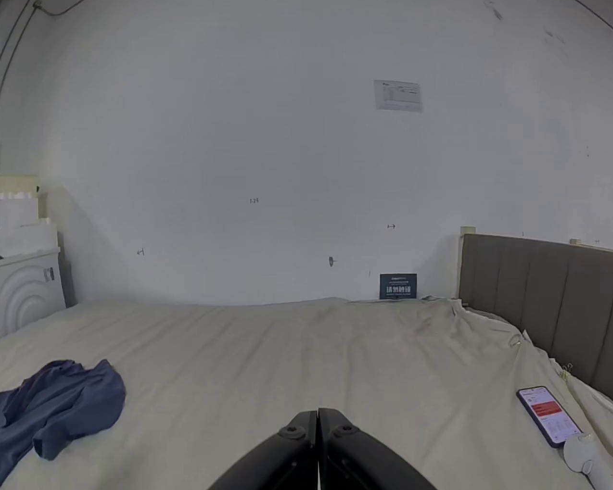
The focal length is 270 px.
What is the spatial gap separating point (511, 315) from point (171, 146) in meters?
1.581

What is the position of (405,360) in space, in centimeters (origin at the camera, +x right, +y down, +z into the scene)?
(23.8, 27.2, 58.6)

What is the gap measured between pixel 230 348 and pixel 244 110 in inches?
41.49

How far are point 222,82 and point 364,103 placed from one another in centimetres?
69.1

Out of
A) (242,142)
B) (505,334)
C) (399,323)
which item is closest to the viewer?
(505,334)

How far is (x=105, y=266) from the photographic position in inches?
51.25

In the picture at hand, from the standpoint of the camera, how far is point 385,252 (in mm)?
1204

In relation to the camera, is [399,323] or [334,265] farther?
[334,265]

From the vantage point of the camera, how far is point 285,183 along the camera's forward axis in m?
1.214

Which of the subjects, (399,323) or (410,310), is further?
(410,310)

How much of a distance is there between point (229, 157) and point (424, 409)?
1.224 m

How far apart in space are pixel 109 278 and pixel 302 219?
1135 millimetres

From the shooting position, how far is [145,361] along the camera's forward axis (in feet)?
1.971

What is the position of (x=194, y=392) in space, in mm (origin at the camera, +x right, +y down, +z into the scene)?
(-238, 294, 478)

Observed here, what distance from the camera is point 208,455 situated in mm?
312

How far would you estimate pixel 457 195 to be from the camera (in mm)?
1161

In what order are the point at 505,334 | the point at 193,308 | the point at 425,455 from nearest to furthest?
the point at 425,455 < the point at 505,334 < the point at 193,308

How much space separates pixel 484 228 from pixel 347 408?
1.147m

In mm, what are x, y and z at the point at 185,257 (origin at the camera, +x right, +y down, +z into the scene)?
(-589, 47, 1263)

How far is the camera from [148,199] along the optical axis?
49.50 inches

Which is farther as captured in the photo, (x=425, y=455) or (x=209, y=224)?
(x=209, y=224)

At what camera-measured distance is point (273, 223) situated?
4.031 ft

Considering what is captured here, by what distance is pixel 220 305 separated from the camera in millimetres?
1263
